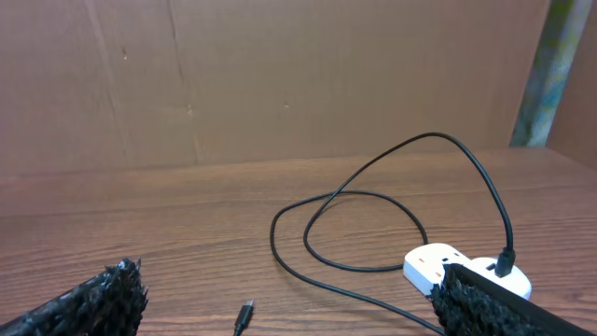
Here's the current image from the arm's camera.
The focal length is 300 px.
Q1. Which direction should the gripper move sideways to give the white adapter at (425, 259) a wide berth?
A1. left

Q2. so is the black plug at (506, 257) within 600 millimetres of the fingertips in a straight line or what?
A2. Yes.

